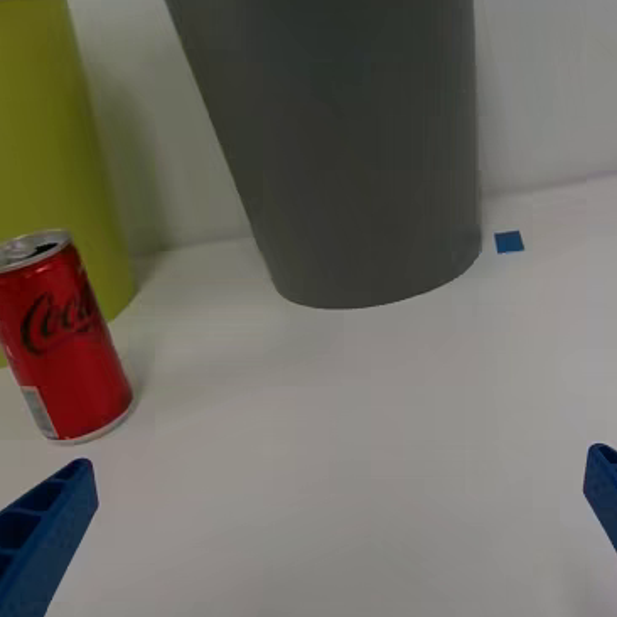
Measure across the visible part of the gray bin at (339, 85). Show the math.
Real size ≈ 16.4 cm
Endpoints: (218, 136), (474, 79)
Apparent size = √((474 - 218)² + (136 - 79)²) = 262 px
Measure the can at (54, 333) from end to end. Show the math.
Real size ≈ 11.2 cm
Endpoints: (12, 240), (99, 433)
Apparent size = √((99 - 12)² + (433 - 240)²) = 212 px
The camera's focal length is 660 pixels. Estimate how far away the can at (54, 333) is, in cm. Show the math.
Distance = focal length · real size / apparent size = 660 · 11.2 / 212 = 34.9 cm
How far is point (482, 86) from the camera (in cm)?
53.5
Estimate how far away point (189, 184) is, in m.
0.594
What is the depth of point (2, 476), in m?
0.338
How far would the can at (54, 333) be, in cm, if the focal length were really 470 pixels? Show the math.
Distance = focal length · real size / apparent size = 470 · 11.2 / 212 = 24.8 cm
